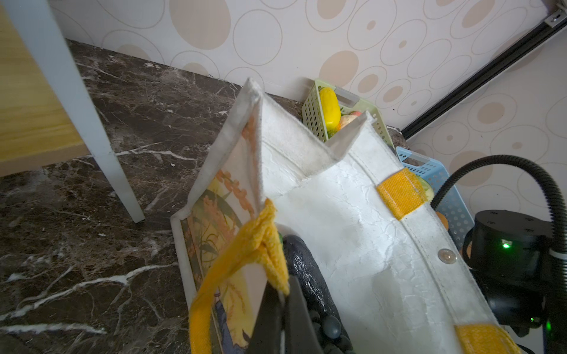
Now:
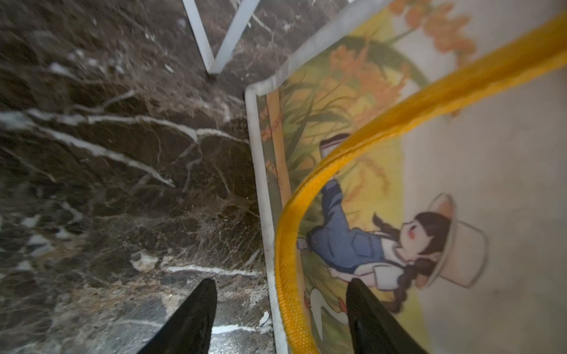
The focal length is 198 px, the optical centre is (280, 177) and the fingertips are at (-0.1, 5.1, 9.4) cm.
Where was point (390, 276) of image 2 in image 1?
out of view
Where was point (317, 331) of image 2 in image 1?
out of view
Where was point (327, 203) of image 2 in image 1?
[220, 321]
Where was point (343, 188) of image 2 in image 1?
[225, 308]
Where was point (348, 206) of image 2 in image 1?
[229, 324]
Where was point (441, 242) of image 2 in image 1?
out of view
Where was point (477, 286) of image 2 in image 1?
out of view
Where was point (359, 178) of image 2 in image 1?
[231, 300]
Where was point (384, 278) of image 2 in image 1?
out of view
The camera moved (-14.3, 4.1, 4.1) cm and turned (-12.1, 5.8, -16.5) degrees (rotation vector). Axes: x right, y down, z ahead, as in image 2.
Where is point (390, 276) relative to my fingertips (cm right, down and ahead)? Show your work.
Same point in image 1: out of view, so can't triangulate
Estimated depth ≈ 12.8 cm
Right of the camera ≈ 7.1 cm
Down from the camera ≈ 6.0 cm
From the fingertips = (right, down, depth) − fingertips = (7.1, 6.0, 12.8) − (-0.1, 5.1, 9.4) = (7.2, 0.9, 3.4) cm
Is that point where the fingertips would close? no
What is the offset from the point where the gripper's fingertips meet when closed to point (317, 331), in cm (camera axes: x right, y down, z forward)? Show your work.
Same point in image 1: out of view, so can't triangulate
Estimated depth ≈ 16.8 cm
Right of the camera ≈ 3.1 cm
Down from the camera ≈ 12.2 cm
From the fingertips = (right, down, depth) − fingertips = (3.1, 12.2, 16.8) − (-0.1, 5.1, 9.4) = (3.2, 7.1, 7.4) cm
Is that point where the fingertips would close? no
